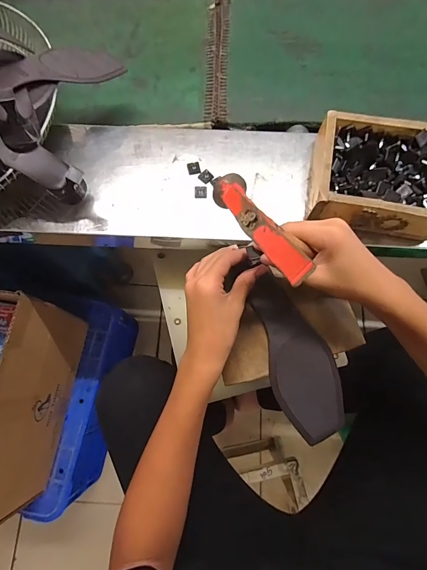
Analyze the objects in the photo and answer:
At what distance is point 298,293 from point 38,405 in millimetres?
632

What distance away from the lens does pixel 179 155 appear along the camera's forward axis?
0.50m

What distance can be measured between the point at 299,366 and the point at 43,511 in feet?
2.75

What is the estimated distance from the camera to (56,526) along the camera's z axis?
1.04m

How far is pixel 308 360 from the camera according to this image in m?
0.40

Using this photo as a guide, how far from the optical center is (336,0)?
63.6cm

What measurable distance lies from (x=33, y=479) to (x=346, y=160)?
92.5cm

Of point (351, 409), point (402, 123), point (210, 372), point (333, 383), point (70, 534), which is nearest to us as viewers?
point (210, 372)

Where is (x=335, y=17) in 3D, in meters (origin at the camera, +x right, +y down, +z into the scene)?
(0.235, -0.518, 0.620)

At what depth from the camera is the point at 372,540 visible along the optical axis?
1.555 feet

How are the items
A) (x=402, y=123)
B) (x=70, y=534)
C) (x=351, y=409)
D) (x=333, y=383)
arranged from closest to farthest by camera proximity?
(x=333, y=383) < (x=402, y=123) < (x=351, y=409) < (x=70, y=534)

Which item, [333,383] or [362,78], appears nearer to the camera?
[333,383]

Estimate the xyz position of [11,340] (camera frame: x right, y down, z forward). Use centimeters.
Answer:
(-36.1, 9.9, 54.7)

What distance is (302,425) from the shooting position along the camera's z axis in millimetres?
379

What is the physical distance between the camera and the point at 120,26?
628mm

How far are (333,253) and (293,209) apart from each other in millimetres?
188

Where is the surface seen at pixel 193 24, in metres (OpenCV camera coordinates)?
(-0.040, -0.515, 0.620)

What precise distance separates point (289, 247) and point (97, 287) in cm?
91.3

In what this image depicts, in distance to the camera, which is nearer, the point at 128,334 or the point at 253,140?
the point at 253,140

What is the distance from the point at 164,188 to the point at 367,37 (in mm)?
496

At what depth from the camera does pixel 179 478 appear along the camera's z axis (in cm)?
35.2

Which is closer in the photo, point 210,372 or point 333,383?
point 210,372

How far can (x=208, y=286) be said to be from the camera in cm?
34.0
